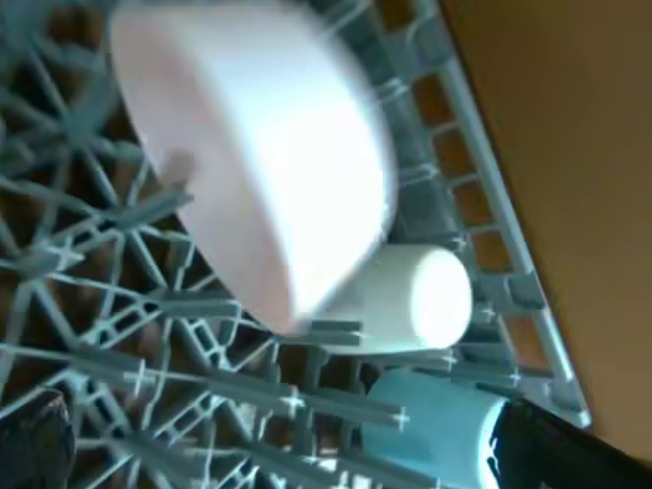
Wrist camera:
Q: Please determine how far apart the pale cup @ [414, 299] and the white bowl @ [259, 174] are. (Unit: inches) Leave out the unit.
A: 5.9
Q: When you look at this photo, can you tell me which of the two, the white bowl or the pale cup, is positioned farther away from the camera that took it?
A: pale cup
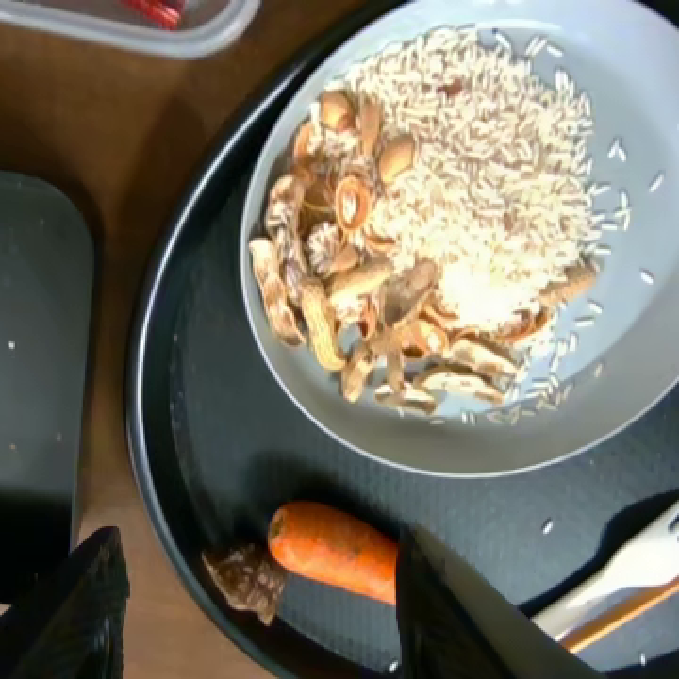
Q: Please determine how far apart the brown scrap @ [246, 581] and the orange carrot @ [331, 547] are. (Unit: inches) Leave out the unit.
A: 1.7
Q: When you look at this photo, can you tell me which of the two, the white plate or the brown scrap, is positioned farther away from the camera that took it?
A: brown scrap
